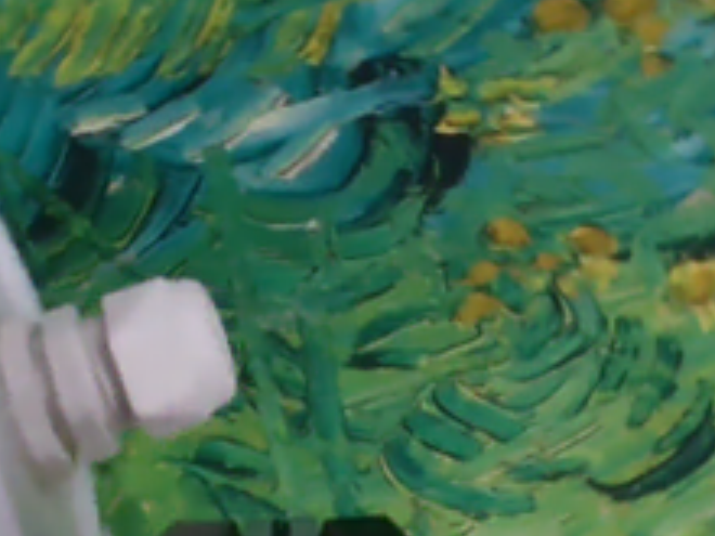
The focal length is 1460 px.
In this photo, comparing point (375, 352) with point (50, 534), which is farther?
point (375, 352)

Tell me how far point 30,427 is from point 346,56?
0.192m

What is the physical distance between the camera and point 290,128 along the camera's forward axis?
41.6 centimetres

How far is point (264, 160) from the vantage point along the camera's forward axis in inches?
16.41

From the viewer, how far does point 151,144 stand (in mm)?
414

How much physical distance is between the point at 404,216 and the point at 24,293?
159 millimetres

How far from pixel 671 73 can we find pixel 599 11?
0.027m

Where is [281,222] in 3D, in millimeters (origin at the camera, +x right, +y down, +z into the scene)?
(-22, -13, 419)

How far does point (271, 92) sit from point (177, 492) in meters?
0.117

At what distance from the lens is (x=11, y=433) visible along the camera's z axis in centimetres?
24.7

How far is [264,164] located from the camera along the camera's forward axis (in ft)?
1.368

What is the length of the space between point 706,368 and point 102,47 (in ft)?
0.642

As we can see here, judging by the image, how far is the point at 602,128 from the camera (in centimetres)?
42.1

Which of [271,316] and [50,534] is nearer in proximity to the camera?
[50,534]

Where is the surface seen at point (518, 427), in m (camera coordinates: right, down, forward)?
(0.046, 0.045, 0.428)

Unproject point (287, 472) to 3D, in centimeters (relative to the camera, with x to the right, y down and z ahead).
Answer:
(-2.0, 5.9, 42.5)

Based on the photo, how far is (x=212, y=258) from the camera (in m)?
0.419

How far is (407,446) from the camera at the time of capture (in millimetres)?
427

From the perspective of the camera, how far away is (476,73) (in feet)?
1.372

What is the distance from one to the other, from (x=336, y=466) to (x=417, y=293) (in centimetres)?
5.5
